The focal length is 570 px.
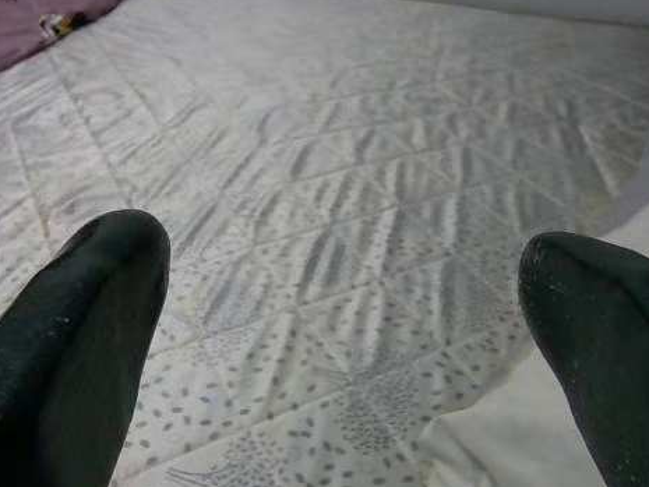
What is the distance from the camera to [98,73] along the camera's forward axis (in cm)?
93.9

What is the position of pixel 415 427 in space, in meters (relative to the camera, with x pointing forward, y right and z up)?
(0.465, 0.073, -0.147)

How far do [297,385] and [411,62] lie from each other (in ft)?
2.44

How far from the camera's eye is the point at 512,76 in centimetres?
103.0

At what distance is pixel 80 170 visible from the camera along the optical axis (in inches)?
27.99

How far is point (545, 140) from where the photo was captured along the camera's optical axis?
852 mm

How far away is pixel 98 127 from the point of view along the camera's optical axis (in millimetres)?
798

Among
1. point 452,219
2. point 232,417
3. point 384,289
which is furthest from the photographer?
point 452,219

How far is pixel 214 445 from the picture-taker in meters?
0.44

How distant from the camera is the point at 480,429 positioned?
39.4cm

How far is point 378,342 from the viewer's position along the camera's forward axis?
53.0 centimetres

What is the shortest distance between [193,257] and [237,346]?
0.431ft

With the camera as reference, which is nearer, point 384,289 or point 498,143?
point 384,289

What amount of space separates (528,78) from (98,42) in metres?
0.80

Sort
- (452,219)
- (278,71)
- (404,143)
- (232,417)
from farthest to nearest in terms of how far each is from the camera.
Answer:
(278,71) > (404,143) > (452,219) > (232,417)

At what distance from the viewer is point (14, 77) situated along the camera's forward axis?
35.92 inches

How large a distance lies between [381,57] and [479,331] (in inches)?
26.16

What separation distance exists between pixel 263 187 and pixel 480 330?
0.31 metres

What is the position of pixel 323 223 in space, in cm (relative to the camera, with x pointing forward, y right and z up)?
(65.6, -0.1, 2.3)

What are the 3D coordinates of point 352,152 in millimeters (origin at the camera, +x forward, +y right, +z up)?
(782, 39, 126)

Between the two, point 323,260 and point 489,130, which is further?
point 489,130

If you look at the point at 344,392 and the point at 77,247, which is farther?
the point at 344,392

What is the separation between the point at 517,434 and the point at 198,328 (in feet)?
0.94
